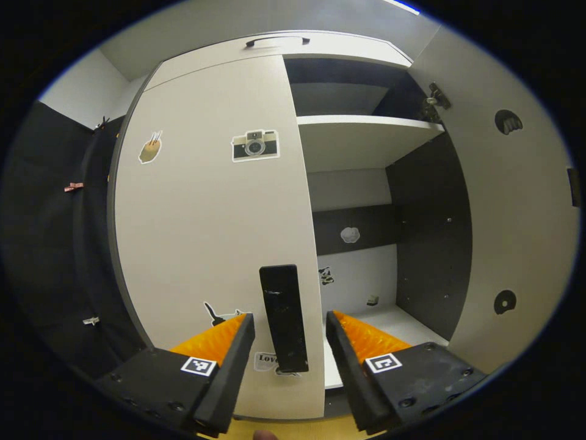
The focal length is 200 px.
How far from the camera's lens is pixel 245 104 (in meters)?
0.20

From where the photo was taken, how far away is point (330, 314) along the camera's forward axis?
134 mm

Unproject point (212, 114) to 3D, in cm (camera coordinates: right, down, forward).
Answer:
(-9.8, -14.8, 19.3)

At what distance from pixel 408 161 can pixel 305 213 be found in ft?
1.09

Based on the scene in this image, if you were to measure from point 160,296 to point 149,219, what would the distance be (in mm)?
108

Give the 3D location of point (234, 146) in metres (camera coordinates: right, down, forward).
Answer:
(-0.062, -0.090, 0.191)

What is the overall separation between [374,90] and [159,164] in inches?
18.06

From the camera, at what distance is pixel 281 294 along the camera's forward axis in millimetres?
149

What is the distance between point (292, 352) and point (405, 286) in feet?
1.38

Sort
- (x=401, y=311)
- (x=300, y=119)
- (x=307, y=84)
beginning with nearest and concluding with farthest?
(x=300, y=119)
(x=307, y=84)
(x=401, y=311)

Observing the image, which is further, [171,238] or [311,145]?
[311,145]

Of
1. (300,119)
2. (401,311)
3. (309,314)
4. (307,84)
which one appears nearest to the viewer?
(309,314)

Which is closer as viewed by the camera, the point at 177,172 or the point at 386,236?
the point at 177,172

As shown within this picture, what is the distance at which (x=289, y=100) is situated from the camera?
0.20m

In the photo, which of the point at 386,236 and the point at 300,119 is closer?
the point at 300,119

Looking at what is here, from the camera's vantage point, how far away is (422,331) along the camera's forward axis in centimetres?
29.9

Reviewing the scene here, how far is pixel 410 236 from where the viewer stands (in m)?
0.41

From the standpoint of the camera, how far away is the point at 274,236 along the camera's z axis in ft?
0.61

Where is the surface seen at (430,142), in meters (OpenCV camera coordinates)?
(0.255, -0.163, 0.267)

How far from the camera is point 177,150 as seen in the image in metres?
0.19

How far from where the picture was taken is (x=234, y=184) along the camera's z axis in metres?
0.19

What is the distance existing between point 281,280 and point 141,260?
17.8cm

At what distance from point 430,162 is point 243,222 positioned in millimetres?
347
